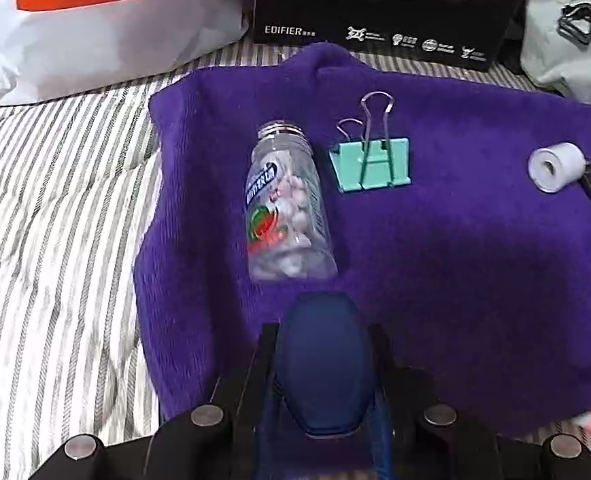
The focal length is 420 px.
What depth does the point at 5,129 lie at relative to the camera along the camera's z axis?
244 millimetres

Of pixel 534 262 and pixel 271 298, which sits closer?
pixel 271 298

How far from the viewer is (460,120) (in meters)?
0.258

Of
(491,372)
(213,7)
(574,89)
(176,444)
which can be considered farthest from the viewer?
(574,89)

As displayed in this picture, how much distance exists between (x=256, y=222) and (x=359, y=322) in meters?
0.094

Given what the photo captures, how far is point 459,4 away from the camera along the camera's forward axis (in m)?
0.270

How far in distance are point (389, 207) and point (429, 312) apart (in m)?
0.064

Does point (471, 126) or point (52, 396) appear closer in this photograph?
point (52, 396)

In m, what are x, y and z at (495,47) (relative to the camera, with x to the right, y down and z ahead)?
(0.172, -0.167, 0.304)

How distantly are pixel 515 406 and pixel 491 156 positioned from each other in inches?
6.49

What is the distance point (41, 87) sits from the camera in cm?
24.2

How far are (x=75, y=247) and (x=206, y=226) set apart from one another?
7.8 cm

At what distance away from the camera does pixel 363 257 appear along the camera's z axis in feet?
0.681

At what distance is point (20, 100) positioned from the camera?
0.816 ft

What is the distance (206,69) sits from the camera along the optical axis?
0.229m

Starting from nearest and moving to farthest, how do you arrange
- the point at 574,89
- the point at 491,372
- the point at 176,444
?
the point at 176,444 → the point at 491,372 → the point at 574,89

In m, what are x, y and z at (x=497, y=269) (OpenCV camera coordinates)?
(0.111, 0.017, 0.210)

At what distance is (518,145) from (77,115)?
0.313 m

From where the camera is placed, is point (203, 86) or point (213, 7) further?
point (213, 7)

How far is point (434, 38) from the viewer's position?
0.986 ft

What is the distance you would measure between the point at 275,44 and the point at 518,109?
0.195m

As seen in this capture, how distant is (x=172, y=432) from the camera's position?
7.5cm

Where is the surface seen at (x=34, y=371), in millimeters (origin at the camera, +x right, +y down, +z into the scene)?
(-126, 64, 166)
